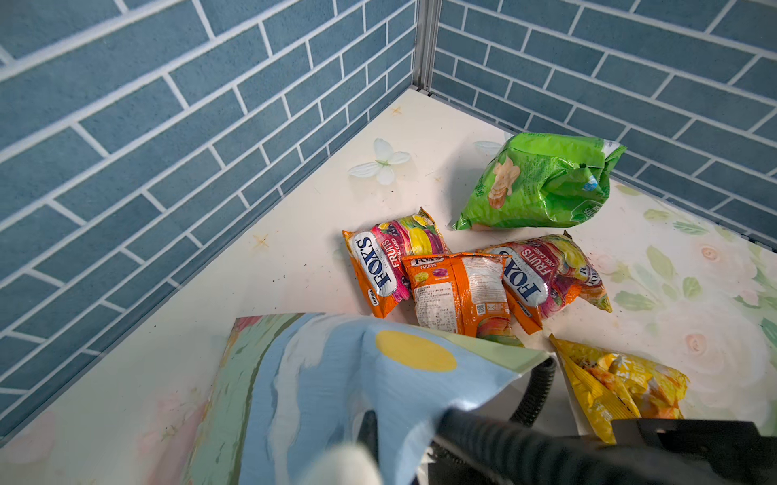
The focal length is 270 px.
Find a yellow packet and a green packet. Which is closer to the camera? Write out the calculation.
Yellow packet: pixel (609, 386), depth ≈ 29.3 cm
Green packet: pixel (542, 185), depth ≈ 33.4 cm
Compare the depths: 29.3 < 33.4
Closer to the camera: yellow packet
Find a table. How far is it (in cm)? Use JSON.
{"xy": [294, 235], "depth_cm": 44.4}
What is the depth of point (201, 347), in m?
0.367
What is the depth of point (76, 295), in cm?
32.3
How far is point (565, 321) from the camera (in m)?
0.370
